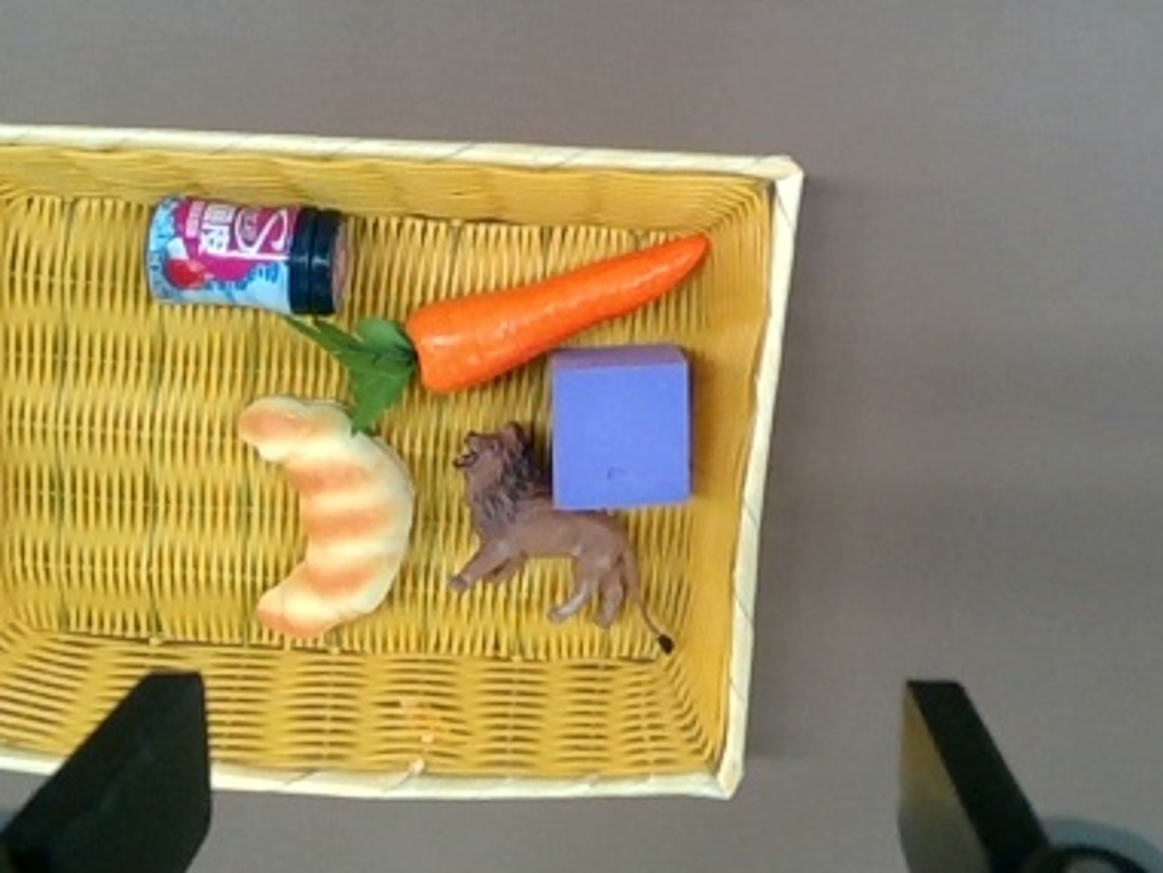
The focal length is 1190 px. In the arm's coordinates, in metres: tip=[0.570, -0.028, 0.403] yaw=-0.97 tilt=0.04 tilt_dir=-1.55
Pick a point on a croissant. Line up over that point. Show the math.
Croissant: at (355, 486)
Going straight down, the gripper lands at: (582, 293)
Error right in the picture ≈ -0.105 m
Error up in the picture ≈ -0.086 m
Picture right, in the arm's axes = (cos(yaw), sin(yaw)) = (cos(-0.97), sin(-0.97)) = (0.565, -0.825)
Picture up, in the arm's axes = (-sin(yaw), cos(yaw)) = (0.825, 0.565)
Move = error right × picture right + error up × picture up = -0.105 × (0.565, -0.825) + (-0.086) × (0.825, 0.565) = (-0.130, 0.038) m
Goal = tip + move = (0.570, -0.028) + (-0.130, 0.038) = (0.440, 0.010) m
Length of the move = √((-0.130)² + 0.038²) = 0.135 m
Already lined up (within 0.02 m)? 0.135 ≥ 0.02, so no
